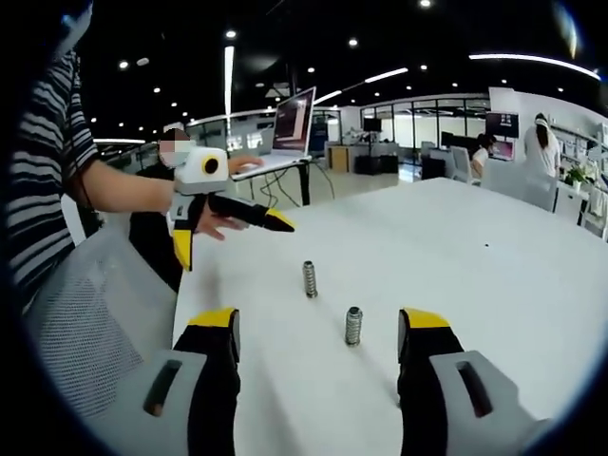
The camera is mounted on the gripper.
Query: Point <414, 207>: less than 820mm from camera? (Y/N)
Result: Y
Query: Point <424, 136> vs point <256, 336>: how much deeper into the scene is the first? (Unit: millimetres) Digits only.
Result: 4298
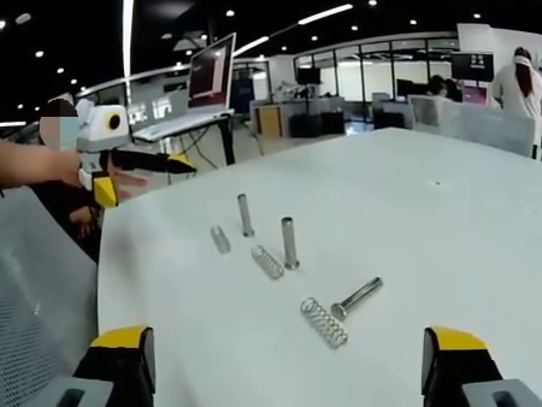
Query: Point <388, 118>: less than 2000mm from camera? (Y/N)
Result: N
